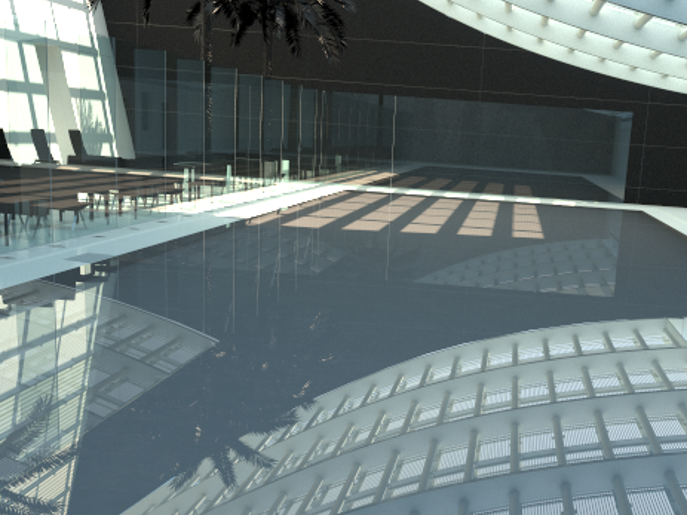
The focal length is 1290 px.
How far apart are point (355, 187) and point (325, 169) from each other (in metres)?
1.30

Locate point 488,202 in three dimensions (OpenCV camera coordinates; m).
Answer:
(4.06, -1.49, 37.19)

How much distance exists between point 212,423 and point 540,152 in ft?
110

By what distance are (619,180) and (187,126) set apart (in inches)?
748

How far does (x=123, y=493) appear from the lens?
6113 mm

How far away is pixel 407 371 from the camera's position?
9.77 meters

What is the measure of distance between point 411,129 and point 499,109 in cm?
268

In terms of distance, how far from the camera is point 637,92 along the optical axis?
41061 mm

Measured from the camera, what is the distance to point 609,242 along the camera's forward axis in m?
24.6

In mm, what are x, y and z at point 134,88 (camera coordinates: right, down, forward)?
(-3136, -2447, 21192)

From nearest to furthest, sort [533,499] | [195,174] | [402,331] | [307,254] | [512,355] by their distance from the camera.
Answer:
[533,499] → [512,355] → [402,331] → [307,254] → [195,174]

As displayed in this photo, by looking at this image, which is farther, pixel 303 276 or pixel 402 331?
pixel 303 276

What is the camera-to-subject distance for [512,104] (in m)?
40.3

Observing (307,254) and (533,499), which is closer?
(533,499)

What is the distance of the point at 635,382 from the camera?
9.85 meters

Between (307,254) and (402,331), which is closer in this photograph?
(402,331)

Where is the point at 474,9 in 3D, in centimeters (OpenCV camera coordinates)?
(336, -608, 3500)

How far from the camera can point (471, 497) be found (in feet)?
20.7

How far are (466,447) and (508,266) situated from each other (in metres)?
11.4

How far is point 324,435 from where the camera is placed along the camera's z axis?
296 inches

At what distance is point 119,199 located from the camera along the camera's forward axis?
20483 mm

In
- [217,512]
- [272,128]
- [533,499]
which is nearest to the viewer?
[217,512]

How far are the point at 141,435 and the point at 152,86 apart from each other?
1543 cm
